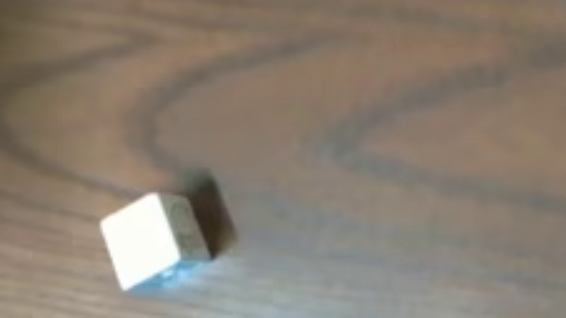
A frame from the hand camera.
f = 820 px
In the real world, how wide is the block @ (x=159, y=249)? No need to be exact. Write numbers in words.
Thirty-six millimetres.
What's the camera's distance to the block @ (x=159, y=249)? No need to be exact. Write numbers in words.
Three hundred twenty-four millimetres.
